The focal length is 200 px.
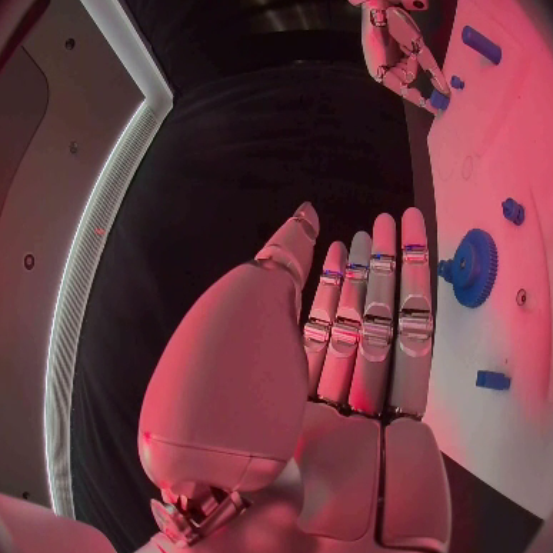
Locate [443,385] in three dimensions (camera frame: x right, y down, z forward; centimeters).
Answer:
(18.5, 9.4, 15.2)

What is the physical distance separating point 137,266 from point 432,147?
3.882 feet

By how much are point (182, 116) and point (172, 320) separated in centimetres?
126.4

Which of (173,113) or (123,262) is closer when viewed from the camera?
(123,262)

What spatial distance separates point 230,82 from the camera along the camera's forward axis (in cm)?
106.3

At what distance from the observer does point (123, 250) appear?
0.960 meters

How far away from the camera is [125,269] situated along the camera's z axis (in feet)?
2.975

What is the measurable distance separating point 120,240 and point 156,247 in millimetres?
432

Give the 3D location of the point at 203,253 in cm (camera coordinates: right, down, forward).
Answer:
(-29.7, -7.7, 75.6)

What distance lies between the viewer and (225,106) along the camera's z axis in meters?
1.023

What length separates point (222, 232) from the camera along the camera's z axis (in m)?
0.757

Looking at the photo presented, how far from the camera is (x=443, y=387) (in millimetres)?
151

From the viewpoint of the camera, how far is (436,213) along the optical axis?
21.8 centimetres

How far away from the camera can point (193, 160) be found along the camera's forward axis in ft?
3.151

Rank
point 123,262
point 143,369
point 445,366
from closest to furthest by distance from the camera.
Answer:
point 445,366 < point 143,369 < point 123,262

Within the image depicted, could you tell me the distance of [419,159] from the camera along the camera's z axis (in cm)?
29.8

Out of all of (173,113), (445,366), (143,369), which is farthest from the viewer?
(173,113)

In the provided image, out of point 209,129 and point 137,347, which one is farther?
point 209,129

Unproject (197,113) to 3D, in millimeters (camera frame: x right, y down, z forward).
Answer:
(-550, -922, 1121)

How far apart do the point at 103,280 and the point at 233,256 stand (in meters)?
1.004

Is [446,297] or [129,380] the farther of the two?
[129,380]

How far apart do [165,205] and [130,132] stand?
76.5cm

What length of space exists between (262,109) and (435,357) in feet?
3.611
